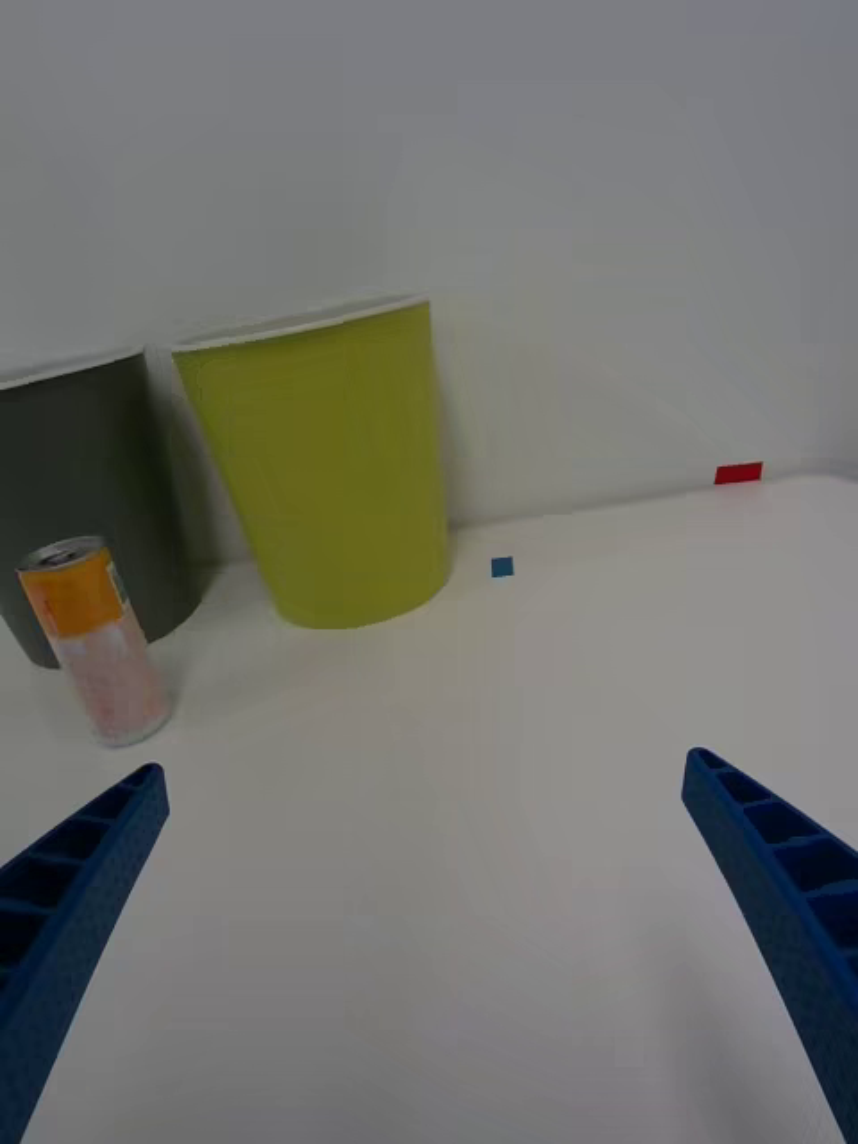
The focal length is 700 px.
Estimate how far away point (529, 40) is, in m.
0.528
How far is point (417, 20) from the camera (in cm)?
52.4
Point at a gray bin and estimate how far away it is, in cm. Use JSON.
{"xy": [84, 447], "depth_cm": 51.1}
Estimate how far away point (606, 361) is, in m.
0.639
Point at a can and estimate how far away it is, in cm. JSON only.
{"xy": [79, 597], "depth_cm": 41.4}
